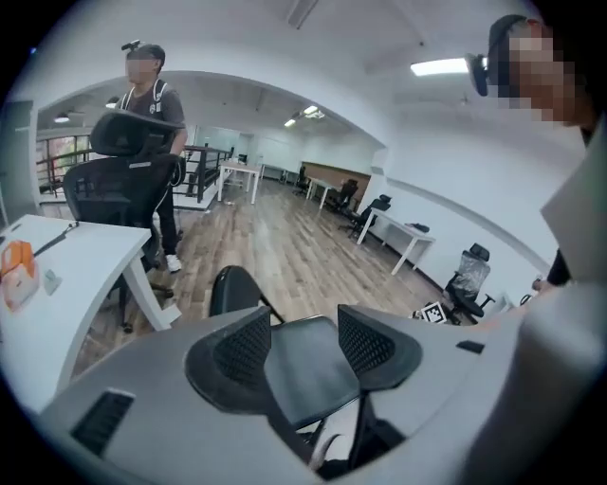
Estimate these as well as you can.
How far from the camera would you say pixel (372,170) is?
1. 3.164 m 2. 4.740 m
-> 1. 3.164 m
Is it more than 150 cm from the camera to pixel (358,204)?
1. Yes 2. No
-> 1. Yes
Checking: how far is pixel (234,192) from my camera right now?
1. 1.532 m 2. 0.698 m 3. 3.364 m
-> 3. 3.364 m
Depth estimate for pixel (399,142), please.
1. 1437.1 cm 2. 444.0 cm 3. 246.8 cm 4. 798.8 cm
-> 3. 246.8 cm
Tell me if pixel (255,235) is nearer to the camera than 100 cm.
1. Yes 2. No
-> 2. No
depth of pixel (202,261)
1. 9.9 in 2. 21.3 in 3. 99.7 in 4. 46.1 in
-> 4. 46.1 in
